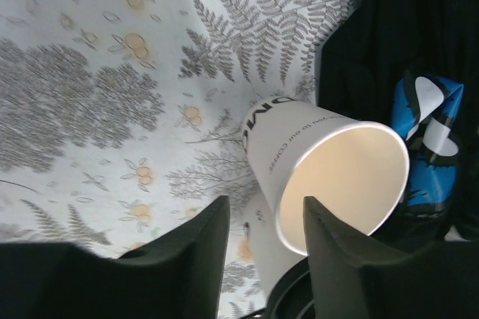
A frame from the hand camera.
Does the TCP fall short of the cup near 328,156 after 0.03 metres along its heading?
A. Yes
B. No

A

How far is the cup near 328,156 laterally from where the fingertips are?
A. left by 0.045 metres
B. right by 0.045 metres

B

